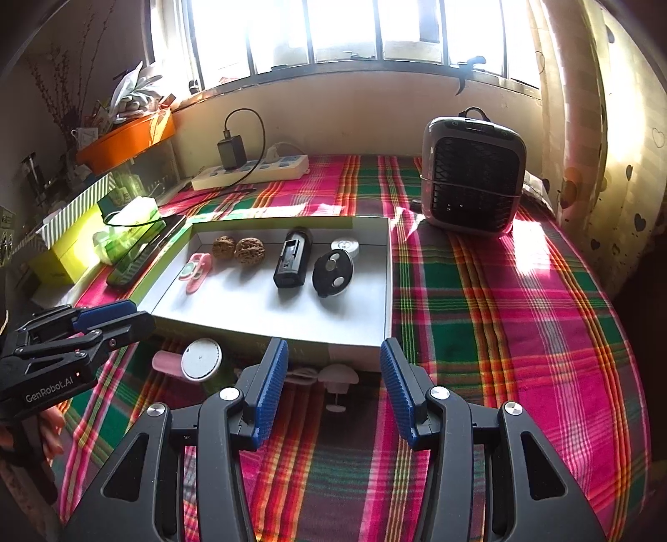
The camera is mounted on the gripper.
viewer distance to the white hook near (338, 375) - 0.148 metres.
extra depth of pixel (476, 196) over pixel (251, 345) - 0.061 metres.
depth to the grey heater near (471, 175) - 0.217 metres.
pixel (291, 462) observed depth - 0.127 metres.
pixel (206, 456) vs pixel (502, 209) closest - Pixel (206, 456).
